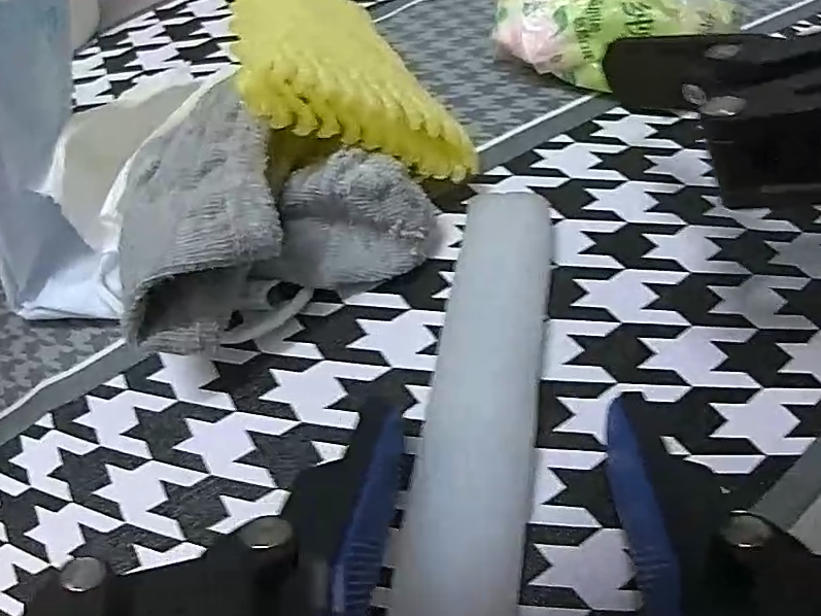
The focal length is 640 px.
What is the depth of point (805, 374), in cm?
13.4
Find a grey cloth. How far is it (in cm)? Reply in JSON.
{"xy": [356, 220], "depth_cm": 15.1}
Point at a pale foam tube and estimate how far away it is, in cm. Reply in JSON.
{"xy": [454, 587], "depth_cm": 9.8}
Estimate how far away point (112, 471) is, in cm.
12.2
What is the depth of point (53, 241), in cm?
15.2
